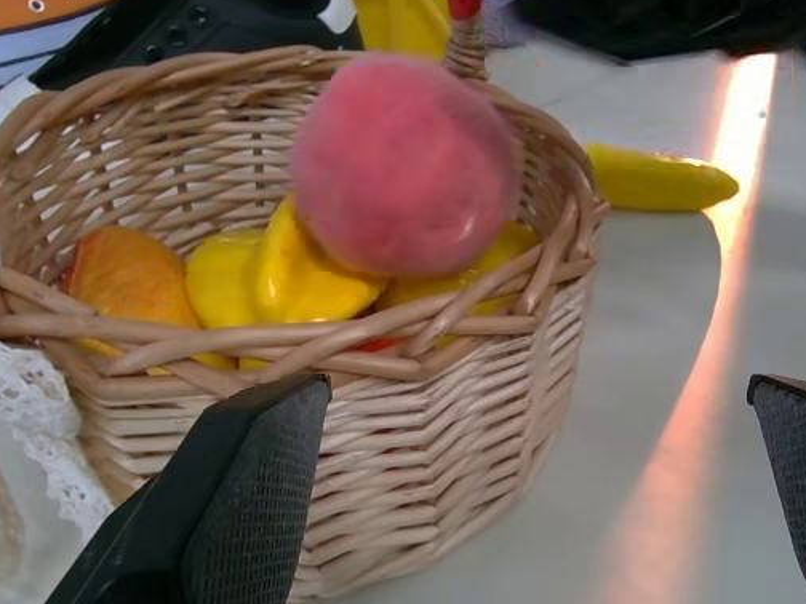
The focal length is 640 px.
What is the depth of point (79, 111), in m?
0.219
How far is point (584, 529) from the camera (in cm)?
21.5
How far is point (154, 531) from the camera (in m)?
0.061
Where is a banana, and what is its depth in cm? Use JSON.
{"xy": [659, 178], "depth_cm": 38.2}
